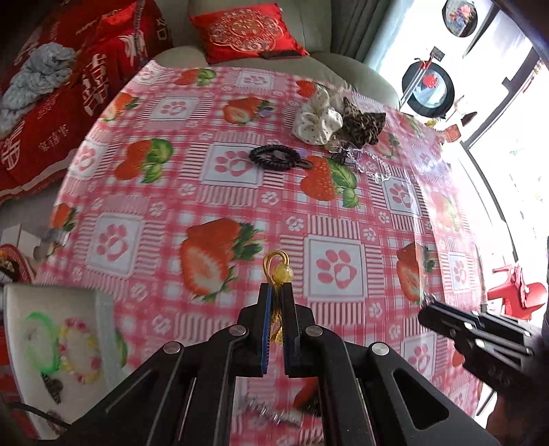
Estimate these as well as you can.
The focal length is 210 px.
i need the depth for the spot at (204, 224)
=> From the look of it, the spot at (204, 224) is 21.5 centimeters from the camera.
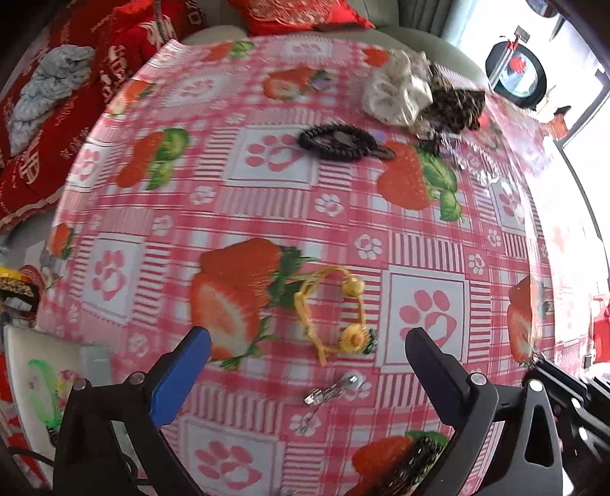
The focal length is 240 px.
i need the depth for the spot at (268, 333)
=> From the look of it, the spot at (268, 333) is 13.9 centimeters from the camera.
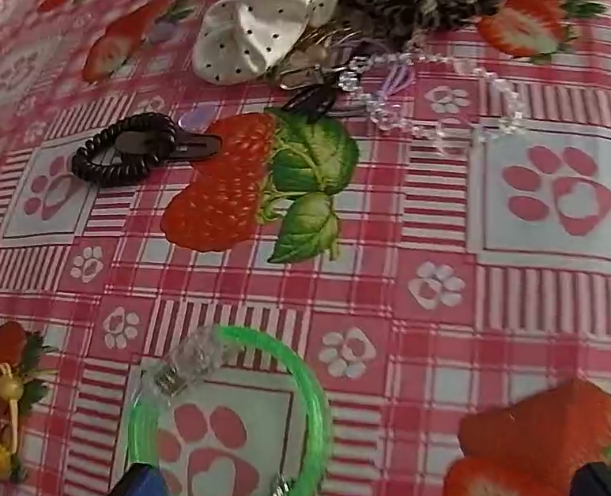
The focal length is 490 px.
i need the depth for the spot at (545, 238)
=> From the look of it, the spot at (545, 238) is 16.9 centimeters from the camera.
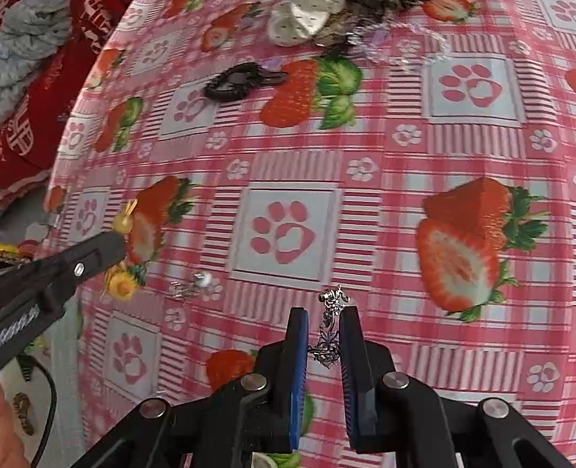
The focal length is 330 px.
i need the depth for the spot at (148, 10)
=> From the look of it, the spot at (148, 10) is 44.9 centimeters from the camera.
